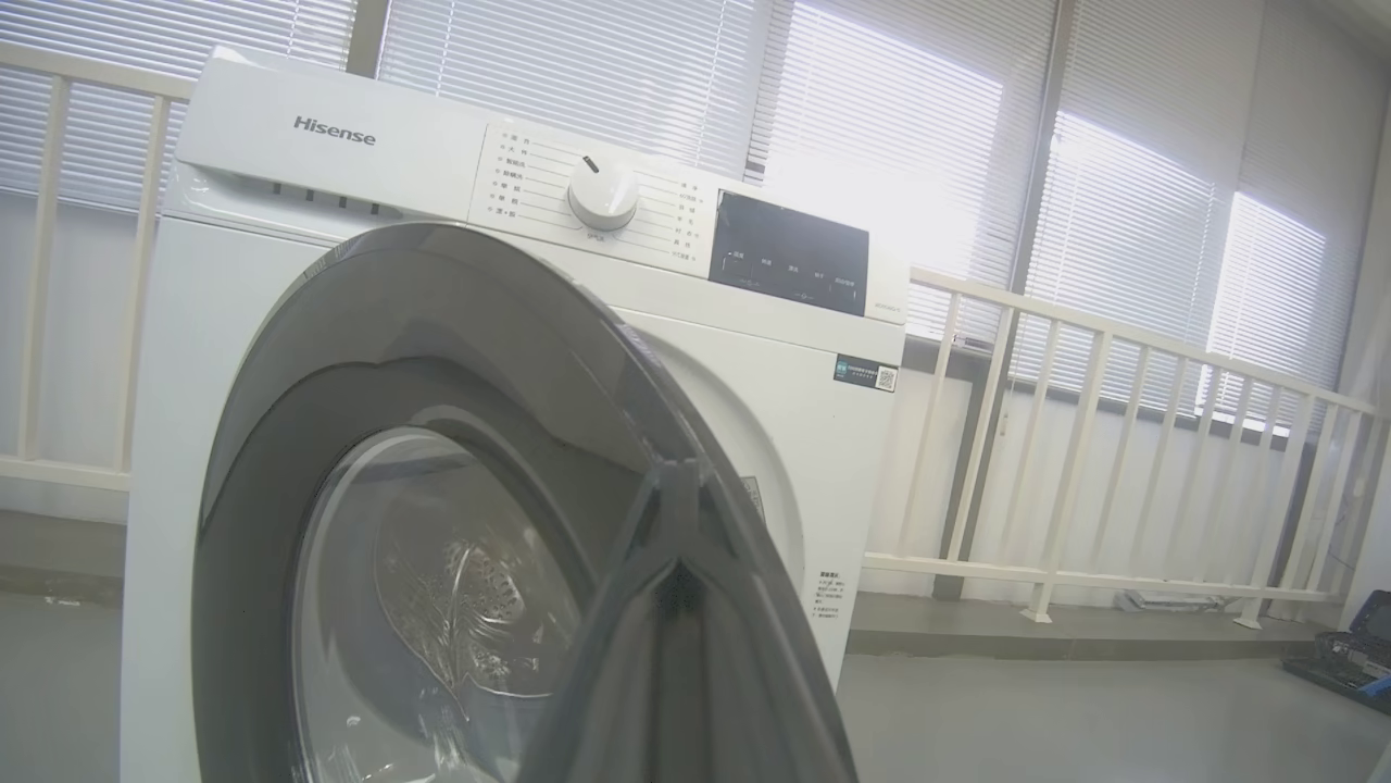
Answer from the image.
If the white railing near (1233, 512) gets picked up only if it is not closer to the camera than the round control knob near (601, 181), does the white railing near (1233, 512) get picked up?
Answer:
Yes.
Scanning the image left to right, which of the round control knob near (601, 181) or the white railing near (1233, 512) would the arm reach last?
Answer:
The white railing.
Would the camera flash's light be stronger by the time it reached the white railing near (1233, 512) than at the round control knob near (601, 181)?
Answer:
No.
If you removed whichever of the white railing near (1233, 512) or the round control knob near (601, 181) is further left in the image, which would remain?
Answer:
The white railing.
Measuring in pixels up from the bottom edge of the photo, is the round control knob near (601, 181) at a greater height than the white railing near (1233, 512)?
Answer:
Yes.
